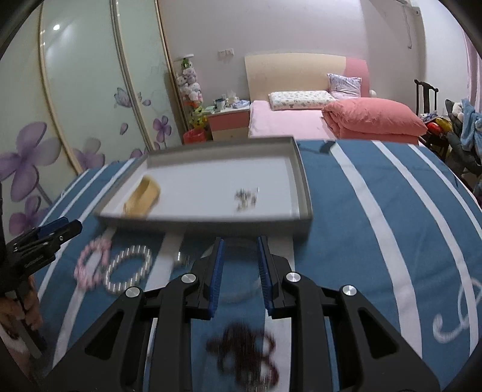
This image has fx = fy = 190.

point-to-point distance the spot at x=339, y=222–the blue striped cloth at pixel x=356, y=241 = 3.2 centimetres.
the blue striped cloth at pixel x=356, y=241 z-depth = 17.7 centimetres.
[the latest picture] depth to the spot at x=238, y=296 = 15.7 centimetres.
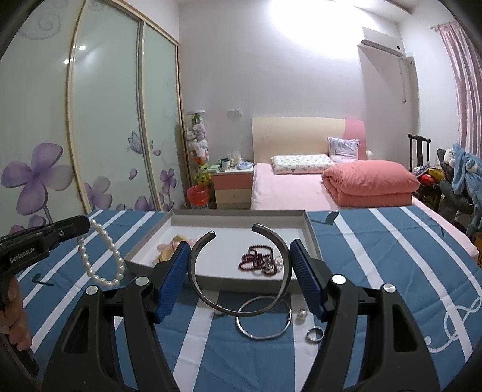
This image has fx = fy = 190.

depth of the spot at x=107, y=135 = 100.7 centimetres.
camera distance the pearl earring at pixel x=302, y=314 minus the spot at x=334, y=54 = -147.2 centimetres.
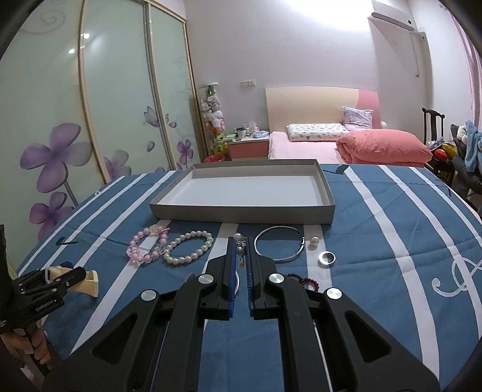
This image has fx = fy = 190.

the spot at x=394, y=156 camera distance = 88.9 centimetres.
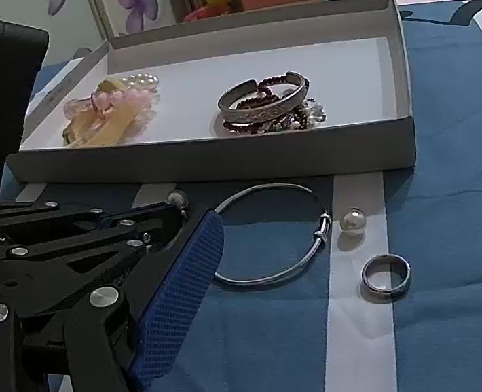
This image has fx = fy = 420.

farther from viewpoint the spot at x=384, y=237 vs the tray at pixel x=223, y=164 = The tray at pixel x=223, y=164.
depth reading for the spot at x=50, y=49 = 133.8 centimetres.
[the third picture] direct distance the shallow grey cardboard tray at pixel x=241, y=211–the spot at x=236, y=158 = 189.5 centimetres.
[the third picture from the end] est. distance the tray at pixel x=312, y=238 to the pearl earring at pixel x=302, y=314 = 15.6 centimetres.
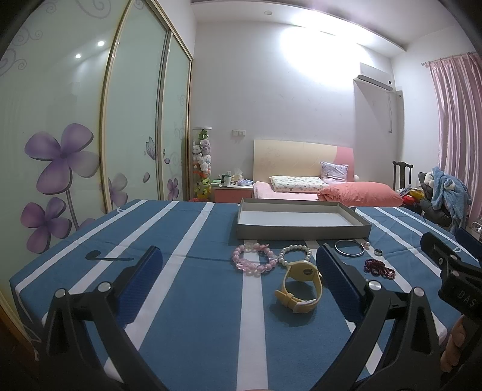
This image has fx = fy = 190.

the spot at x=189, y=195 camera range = 250.3 centimetres.
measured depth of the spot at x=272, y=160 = 235.8 centimetres.
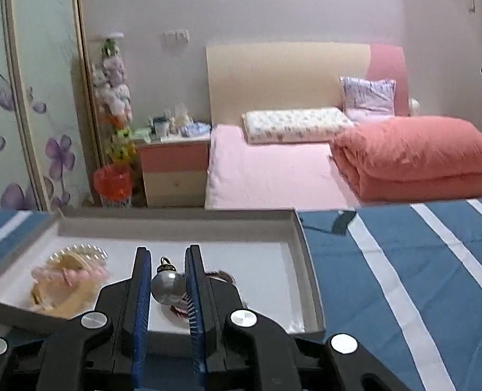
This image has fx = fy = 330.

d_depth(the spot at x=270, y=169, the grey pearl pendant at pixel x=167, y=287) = 138.3 centimetres.
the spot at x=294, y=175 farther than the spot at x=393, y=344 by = 118.8 centimetres.
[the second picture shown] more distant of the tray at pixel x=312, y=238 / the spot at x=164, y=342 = The tray at pixel x=312, y=238.
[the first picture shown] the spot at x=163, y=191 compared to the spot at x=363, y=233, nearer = The spot at x=363, y=233.
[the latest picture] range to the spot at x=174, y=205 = 212.9 centimetres.
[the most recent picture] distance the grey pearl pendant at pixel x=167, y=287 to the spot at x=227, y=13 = 225.3 centimetres.
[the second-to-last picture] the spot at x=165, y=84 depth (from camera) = 149.0 centimetres.
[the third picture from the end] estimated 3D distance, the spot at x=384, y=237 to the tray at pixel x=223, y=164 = 10.3 centimetres.
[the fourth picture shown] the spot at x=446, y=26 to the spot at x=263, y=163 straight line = 23.5 centimetres.
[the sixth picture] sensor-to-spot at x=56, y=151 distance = 168.5 centimetres.
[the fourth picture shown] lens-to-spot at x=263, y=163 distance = 24.0 centimetres.
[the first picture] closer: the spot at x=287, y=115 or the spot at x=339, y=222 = The spot at x=339, y=222.
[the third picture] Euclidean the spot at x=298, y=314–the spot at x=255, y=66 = 241.1 centimetres.
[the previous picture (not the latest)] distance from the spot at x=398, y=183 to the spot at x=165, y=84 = 328.9 centimetres.
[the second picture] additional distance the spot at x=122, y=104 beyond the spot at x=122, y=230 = 68.5 centimetres.
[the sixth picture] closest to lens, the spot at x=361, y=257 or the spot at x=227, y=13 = The spot at x=361, y=257.
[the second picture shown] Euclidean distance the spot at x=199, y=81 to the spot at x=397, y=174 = 232.3 centimetres.
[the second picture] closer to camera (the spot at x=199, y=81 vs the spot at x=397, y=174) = The spot at x=397, y=174.
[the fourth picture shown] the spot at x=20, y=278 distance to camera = 12.5 centimetres.
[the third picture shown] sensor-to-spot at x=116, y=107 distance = 97.5 centimetres.
